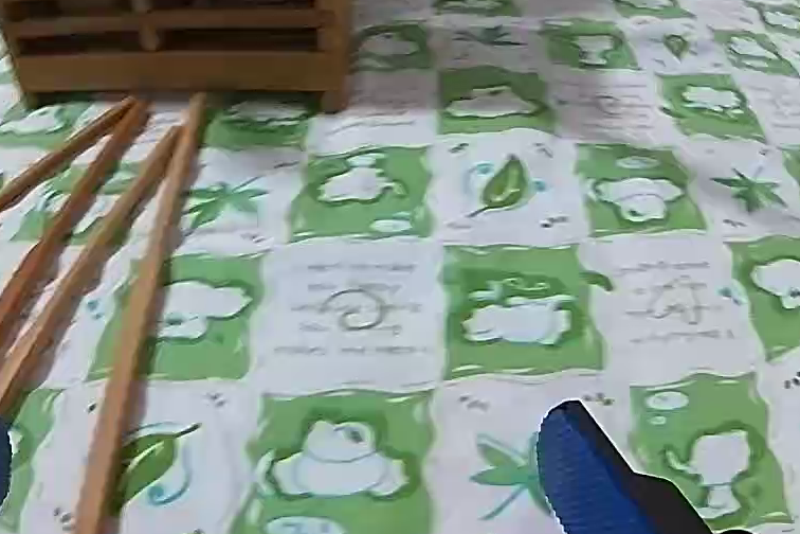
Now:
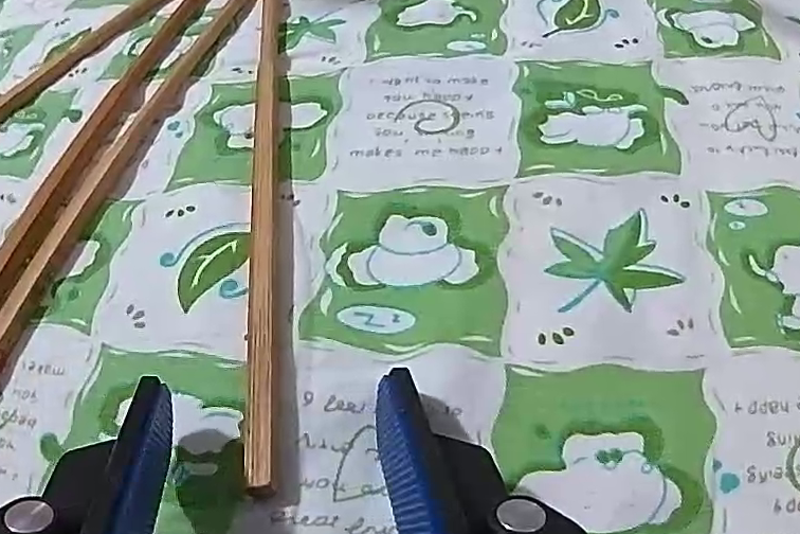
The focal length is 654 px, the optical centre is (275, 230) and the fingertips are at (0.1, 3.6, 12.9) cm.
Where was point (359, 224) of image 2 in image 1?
[285, 429]
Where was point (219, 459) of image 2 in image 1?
out of view
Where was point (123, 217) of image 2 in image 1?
[44, 407]
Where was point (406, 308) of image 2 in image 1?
[334, 519]
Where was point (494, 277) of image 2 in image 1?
[420, 487]
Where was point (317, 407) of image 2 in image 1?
out of view
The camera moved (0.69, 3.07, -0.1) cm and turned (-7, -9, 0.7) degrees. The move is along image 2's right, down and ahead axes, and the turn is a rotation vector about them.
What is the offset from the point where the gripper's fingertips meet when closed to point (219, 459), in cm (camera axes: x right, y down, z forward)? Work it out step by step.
Same point in image 1: out of view, so can't triangulate
Depth: about 12.6 cm
Right of the camera: about -1.1 cm
Down from the camera: about 4.6 cm
Offset = (right, down, depth) - fingertips = (-1.1, 4.6, 12.6) - (0.1, 3.6, 12.9) = (-1.2, 1.0, -0.3) cm
Between the fingers? yes
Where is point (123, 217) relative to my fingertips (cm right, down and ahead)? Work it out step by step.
Same point in image 1: (44, 407)
Lens distortion: too large to triangulate
Depth: about 17.6 cm
Right of the camera = (x - centre x) * depth / focal length = (123 - 275) * 17.6 / 654 = -4.1 cm
Down from the camera = (y - centre y) * depth / focal length = (217 - 230) * 17.6 / 654 = -0.3 cm
Offset = (right, down, depth) - fingertips = (-4.1, -0.3, 17.6) - (0.1, 3.6, 12.9) = (-4.2, -3.9, 4.7) cm
Between the fingers? no
